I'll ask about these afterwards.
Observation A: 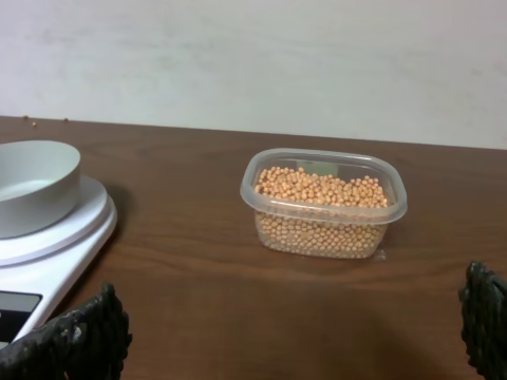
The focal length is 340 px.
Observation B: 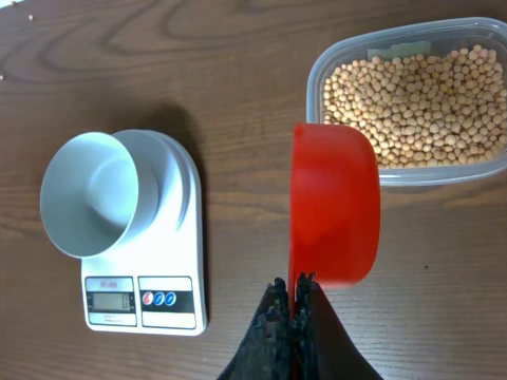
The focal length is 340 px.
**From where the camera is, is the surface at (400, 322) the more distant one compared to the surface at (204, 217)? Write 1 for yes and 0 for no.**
0

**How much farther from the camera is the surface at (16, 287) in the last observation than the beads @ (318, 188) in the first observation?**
121 mm

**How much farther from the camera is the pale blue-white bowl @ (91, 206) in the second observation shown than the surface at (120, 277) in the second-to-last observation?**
59 mm

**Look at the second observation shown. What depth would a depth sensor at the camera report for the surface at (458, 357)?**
275 mm

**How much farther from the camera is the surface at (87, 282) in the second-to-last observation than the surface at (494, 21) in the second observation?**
99 mm

